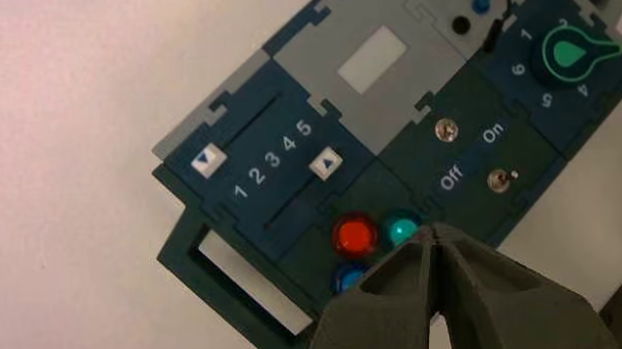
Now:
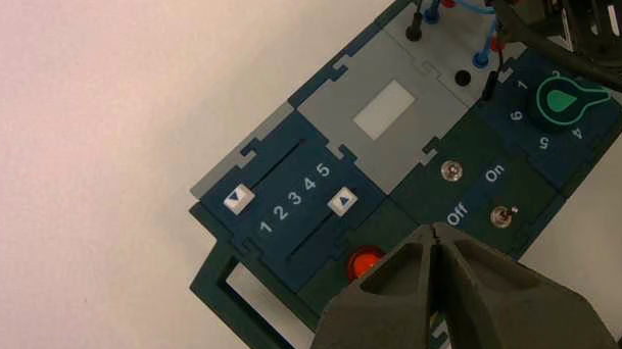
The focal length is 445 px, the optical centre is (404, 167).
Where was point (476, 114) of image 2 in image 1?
[475, 67]
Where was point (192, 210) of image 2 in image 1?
[156, 173]
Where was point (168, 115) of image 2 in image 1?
[124, 60]
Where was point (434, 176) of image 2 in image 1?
[427, 135]
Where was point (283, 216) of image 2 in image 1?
[260, 180]
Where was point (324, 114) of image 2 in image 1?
[304, 64]
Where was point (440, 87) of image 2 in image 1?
[436, 35]
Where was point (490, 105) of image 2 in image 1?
[491, 57]
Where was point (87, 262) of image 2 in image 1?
[41, 226]
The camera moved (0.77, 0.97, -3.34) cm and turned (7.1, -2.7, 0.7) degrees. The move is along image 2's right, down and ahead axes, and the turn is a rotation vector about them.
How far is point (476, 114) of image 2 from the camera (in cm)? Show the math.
In image 1: (475, 67)
Lens distortion: small
Corrected for the turn = (475, 67) rotated by (-7.1, 2.7, -0.7) degrees = (494, 122)
Parallax in x = 494 - 476 = 18 px
Pixels from centre = 494 - 404 = 90 px
Depth = (focal length * move right - pixels from centre * move ahead) / parallax = (445 * 0.77 - 90 * (-3.34)) / 18 = (342.65 - (-300.6)) / 18 = 643.25 / 18 = 35.7 cm
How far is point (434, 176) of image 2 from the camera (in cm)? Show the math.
In image 1: (427, 135)
Lens distortion: small
Corrected for the turn = (427, 135) rotated by (-7.1, 2.7, -0.7) degrees = (448, 190)
Parallax in x = 448 - 434 = 14 px
Pixels from centre = 448 - 404 = 44 px
Depth = (focal length * move right - pixels from centre * move ahead) / parallax = (445 * 0.77 - 44 * (-3.34)) / 14 = (342.65 - (-146.96)) / 14 = 489.61 / 14 = 35.0 cm
